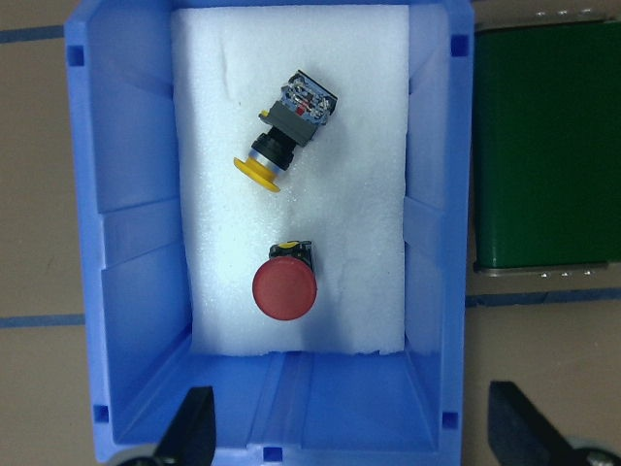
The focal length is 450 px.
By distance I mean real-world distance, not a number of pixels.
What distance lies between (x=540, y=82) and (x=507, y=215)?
0.276 ft

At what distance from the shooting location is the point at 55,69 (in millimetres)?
360

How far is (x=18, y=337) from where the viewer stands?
395 mm

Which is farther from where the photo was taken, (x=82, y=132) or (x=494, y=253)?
(x=494, y=253)

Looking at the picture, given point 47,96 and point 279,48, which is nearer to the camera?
point 279,48

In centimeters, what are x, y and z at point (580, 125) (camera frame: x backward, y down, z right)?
(-28.1, -6.8, 16.7)

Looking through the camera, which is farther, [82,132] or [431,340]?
[431,340]

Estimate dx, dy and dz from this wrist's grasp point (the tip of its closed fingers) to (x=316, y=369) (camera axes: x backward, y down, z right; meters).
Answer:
(-0.170, 0.041, -0.010)

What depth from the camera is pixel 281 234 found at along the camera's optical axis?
33.6 centimetres

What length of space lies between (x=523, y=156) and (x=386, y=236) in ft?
0.346

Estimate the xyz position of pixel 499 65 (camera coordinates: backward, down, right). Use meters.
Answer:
(-0.278, -0.105, 0.115)

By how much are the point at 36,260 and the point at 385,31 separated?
0.339 m

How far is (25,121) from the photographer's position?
1.206 feet

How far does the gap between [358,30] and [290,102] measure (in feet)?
0.255

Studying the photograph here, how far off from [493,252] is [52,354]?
14.71 inches

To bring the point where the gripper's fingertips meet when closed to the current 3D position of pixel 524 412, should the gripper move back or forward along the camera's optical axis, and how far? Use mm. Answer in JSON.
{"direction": "back", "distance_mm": 36}

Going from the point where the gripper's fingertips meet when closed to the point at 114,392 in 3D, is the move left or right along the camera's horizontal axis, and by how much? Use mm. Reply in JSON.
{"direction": "left", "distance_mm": 123}

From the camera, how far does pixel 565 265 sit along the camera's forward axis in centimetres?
29.1

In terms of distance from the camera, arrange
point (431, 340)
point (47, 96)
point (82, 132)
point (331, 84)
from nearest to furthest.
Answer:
point (82, 132) → point (431, 340) → point (331, 84) → point (47, 96)

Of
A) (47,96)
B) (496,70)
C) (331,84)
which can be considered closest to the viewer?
(496,70)

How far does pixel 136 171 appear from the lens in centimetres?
27.8

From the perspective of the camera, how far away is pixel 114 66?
0.255 metres

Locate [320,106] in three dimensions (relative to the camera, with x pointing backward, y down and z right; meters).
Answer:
(-0.296, -0.084, 0.005)

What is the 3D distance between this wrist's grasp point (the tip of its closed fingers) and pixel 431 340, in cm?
10.9

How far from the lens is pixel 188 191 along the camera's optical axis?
33.7 cm

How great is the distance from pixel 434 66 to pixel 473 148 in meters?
0.075

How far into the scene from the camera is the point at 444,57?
0.722ft
